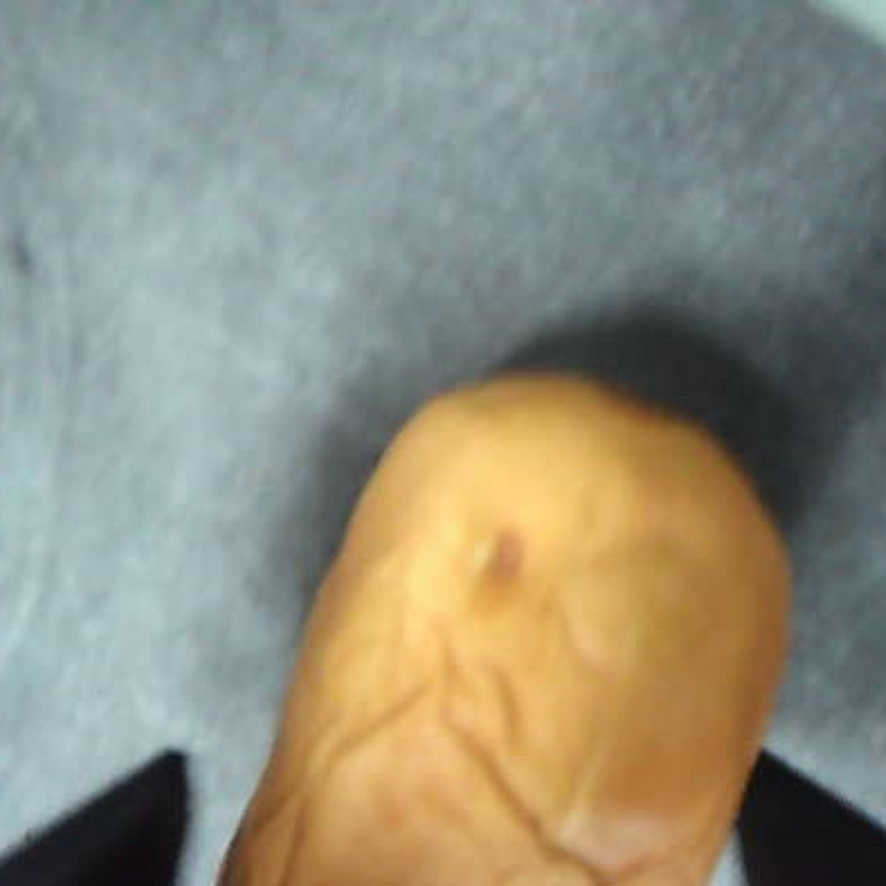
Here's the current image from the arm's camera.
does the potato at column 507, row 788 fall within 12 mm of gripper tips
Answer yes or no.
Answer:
no
